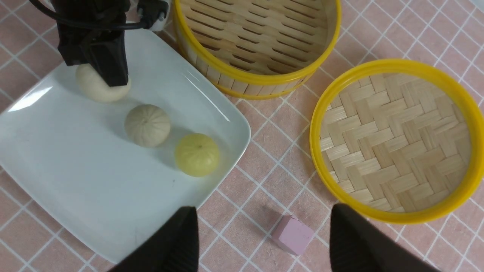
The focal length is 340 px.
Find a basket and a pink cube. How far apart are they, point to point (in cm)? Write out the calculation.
Basket: pixel (256, 42), depth: about 47.5 cm
Pink cube: pixel (293, 233), depth: about 41.5 cm
Offset in the image plane: about 25.2 cm
Depth offset = 47.5 - 41.5 = 6.0 cm
Total distance = sqrt(offset in the image plane^2 + depth offset^2) = sqrt(25.2^2 + 6.0^2) = 25.9 cm
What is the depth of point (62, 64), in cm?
42.7
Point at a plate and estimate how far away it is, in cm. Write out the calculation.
Pixel: (108, 184)
Opposite edges: (48, 212), (193, 67)
Apparent size = sqrt((193 - 48)^2 + (212 - 67)^2) = 205 px
Real size: about 24.4 cm
Depth = focal length * real size / apparent size = 340 * 24.4 / 205 = 40.5 cm
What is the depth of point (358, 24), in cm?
55.1
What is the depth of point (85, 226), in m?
0.397
